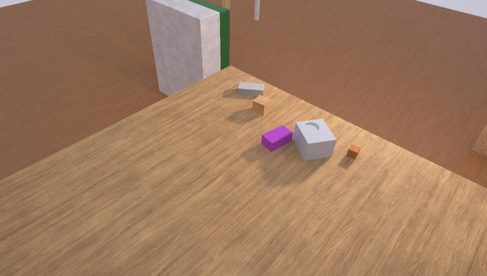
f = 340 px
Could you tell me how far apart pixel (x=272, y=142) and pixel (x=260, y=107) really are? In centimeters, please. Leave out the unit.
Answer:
16.3
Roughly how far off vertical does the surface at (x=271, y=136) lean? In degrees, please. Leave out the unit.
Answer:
90
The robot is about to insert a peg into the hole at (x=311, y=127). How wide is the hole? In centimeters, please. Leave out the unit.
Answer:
3.8
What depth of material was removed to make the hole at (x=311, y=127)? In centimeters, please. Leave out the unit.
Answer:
0.4
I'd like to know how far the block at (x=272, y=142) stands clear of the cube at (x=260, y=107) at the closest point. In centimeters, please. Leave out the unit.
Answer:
9.2
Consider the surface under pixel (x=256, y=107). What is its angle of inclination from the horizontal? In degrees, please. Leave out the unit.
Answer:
90
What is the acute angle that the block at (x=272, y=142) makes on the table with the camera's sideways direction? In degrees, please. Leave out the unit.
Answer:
37
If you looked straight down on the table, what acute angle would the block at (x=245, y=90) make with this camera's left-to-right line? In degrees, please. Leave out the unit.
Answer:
6
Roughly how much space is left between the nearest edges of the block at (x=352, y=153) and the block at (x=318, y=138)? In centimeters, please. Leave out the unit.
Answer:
3.8
